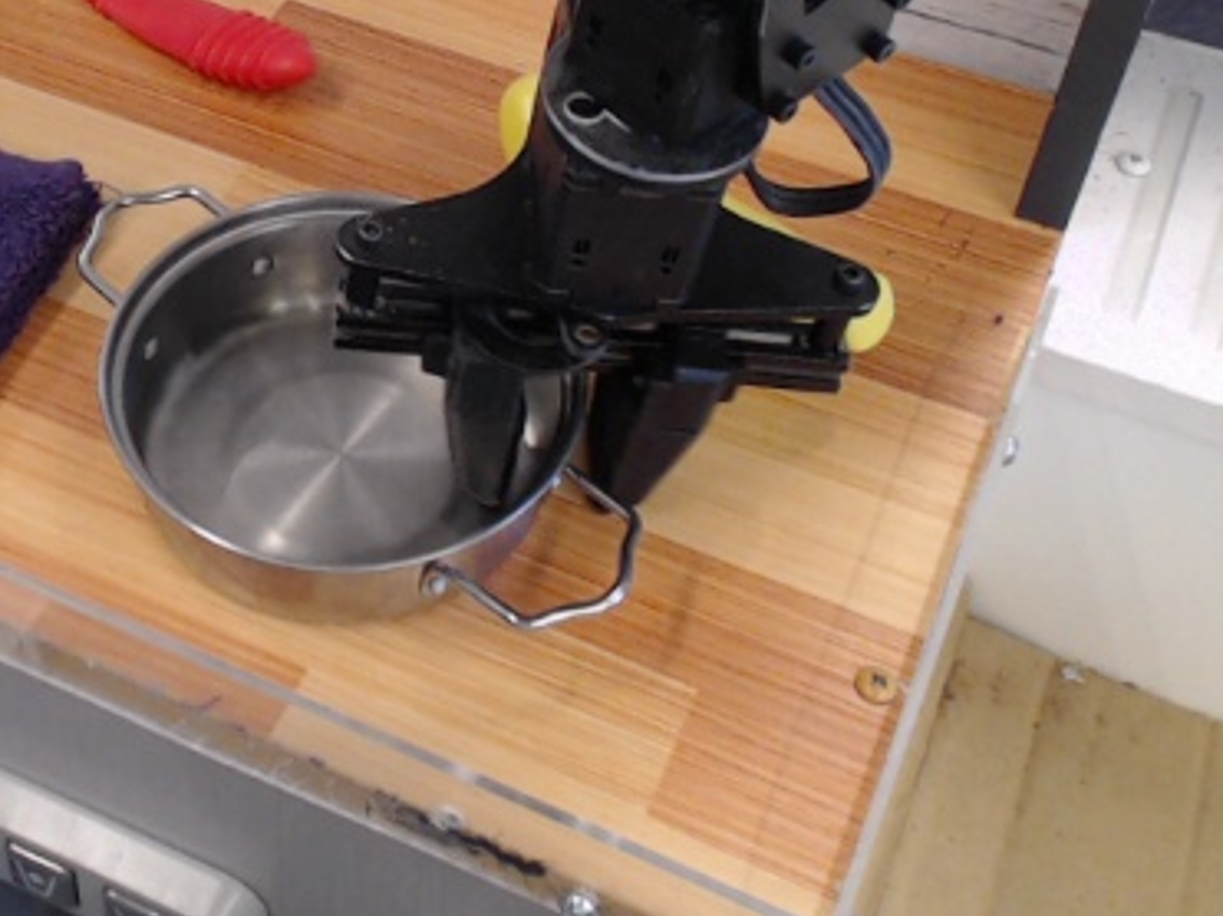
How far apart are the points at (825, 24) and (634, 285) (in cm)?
7.0
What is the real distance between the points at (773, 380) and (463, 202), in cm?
7.2
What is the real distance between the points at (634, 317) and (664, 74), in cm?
6.3
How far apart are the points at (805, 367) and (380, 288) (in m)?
0.085
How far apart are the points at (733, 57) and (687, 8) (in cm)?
1.4
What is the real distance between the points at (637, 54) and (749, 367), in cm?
9.2
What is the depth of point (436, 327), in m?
0.394
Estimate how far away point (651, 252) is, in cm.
36.4
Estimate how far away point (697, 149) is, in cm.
34.1
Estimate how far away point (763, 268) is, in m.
0.385
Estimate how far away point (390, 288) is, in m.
0.398
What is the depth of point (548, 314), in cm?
39.7
